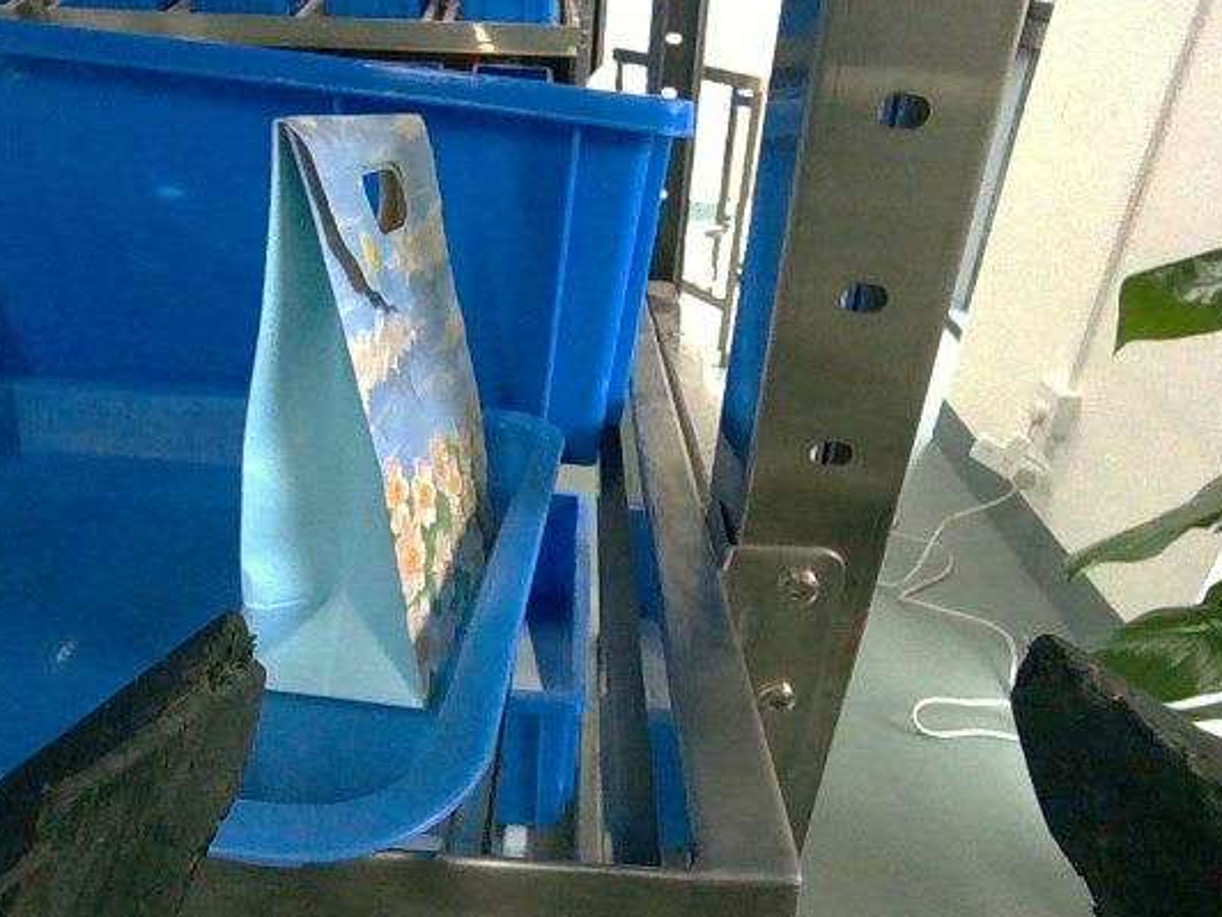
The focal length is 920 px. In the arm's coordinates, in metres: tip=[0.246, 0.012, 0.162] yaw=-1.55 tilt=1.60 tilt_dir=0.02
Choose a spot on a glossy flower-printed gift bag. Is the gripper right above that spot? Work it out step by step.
Glossy flower-printed gift bag: at (366, 532)
Spot straight below the gripper: below the picture
Offset right in the picture ≈ -0.059 m
Offset up in the picture ≈ 0.123 m
Picture right, in the arm's axes = (cos(yaw), sin(yaw)) = (cos(-1.55), sin(-1.55)) = (0.021, -1.000)
Picture up, in the arm's axes = (-sin(yaw), cos(yaw)) = (1.000, 0.021)
Move = offset right * picture right + offset up * picture up = -0.059 * (0.021, -1.000) + 0.123 * (1.000, 0.021) = (0.122, 0.062) m
Target = tip + move = (0.246, 0.012) + (0.122, 0.062) = (0.368, 0.074) m
Distance to move = sqrt(0.122^2 + 0.062^2) = 0.137 m
Lined up (within 0.02 m)? 0.137 >= 0.02, so no
